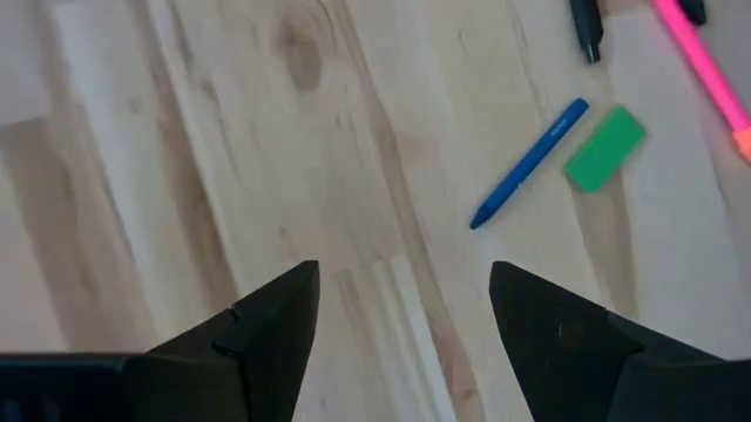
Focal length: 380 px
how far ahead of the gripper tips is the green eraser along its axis 4.1 inches.
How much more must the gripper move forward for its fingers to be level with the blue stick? 3.9 inches.
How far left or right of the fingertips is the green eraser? 4.3 inches to the right.
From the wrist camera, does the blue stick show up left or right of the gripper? Right.
